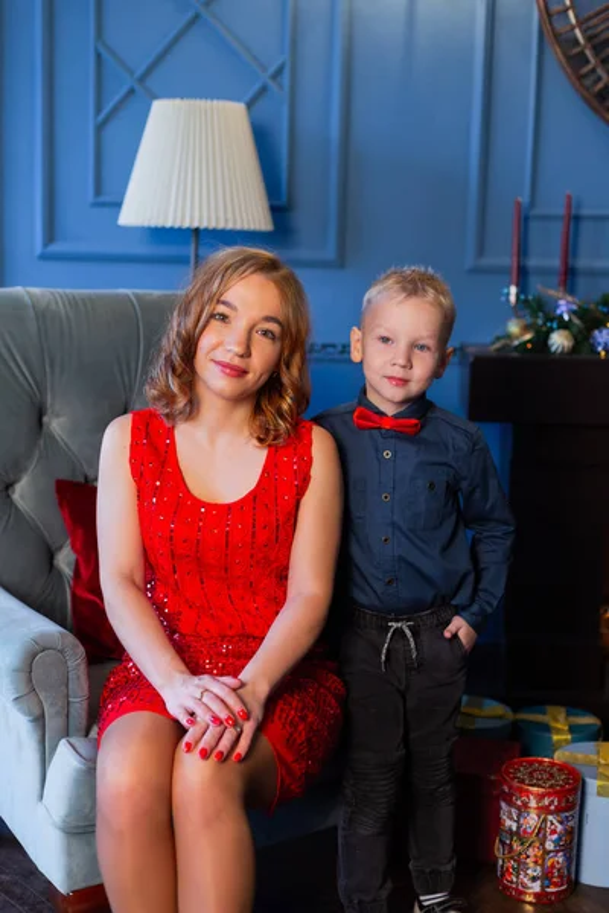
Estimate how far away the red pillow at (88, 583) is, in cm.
208.6
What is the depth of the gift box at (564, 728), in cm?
248.8
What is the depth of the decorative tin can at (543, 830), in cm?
214.5
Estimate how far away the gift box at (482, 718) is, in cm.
245.9
